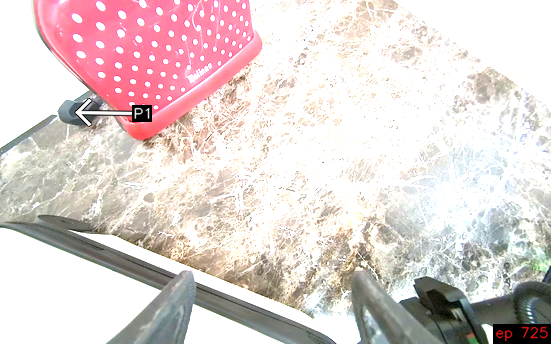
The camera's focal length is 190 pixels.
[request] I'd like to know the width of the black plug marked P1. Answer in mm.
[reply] 36
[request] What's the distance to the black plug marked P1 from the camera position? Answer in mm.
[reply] 316
